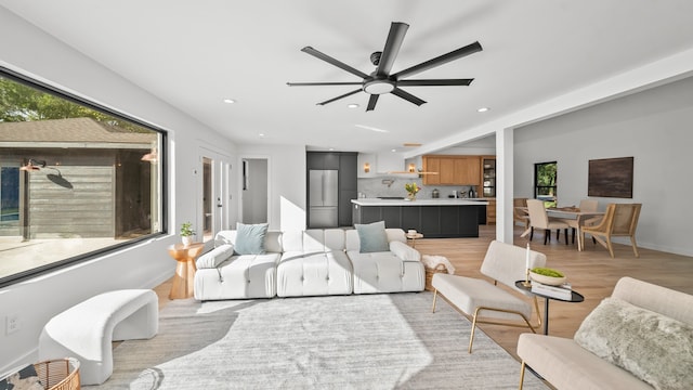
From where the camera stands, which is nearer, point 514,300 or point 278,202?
point 514,300

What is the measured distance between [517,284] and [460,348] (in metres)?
0.67

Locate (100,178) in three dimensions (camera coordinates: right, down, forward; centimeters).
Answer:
(-261, -18, 285)

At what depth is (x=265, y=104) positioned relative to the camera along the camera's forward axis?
3.94m

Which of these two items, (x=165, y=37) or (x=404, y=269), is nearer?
(x=165, y=37)

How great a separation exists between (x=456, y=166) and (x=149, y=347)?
29.3 feet

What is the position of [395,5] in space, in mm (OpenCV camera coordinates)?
(329, -1260, 1791)

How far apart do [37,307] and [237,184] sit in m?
5.58

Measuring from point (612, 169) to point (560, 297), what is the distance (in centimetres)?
654

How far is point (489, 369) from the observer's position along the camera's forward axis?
1.90 metres

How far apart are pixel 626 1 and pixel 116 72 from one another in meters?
4.42

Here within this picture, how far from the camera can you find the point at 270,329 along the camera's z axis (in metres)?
2.42

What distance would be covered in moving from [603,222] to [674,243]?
1.45 meters

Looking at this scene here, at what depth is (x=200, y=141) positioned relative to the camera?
4914mm

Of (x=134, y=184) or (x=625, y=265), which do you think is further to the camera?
(x=625, y=265)

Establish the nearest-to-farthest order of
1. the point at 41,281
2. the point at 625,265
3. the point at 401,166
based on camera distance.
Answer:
1. the point at 41,281
2. the point at 625,265
3. the point at 401,166

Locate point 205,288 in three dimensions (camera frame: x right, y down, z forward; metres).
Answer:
(-1.55, 1.03, 2.95)

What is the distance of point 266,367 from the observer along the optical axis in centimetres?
192

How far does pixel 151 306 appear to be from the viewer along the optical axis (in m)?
2.31

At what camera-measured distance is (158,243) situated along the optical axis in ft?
11.8

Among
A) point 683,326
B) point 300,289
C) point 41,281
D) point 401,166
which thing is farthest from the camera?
point 401,166

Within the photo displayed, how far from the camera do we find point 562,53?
8.21 feet

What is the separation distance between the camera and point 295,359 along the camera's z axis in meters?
2.01
